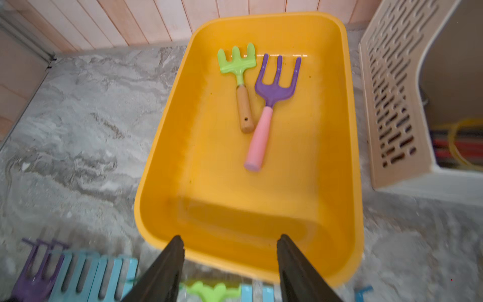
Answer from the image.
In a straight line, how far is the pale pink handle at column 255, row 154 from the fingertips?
~0.164 m

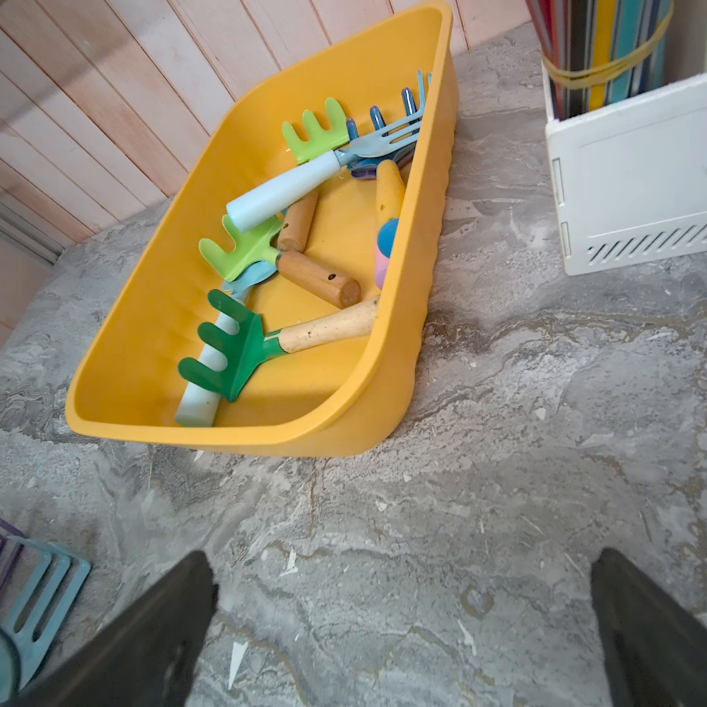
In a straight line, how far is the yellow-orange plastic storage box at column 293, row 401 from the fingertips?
~0.196 m

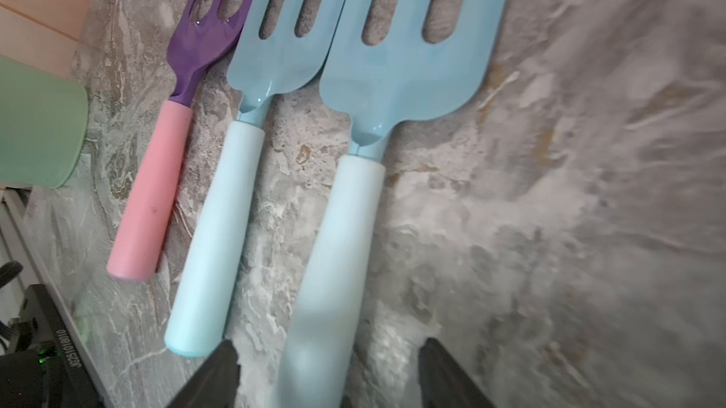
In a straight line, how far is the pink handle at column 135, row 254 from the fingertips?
~0.138 m

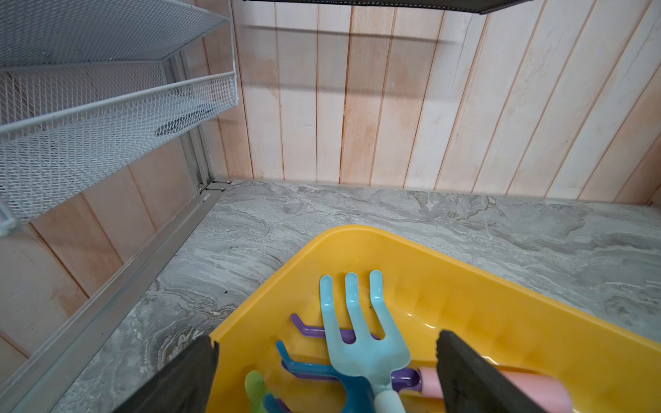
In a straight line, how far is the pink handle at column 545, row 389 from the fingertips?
~0.182 m

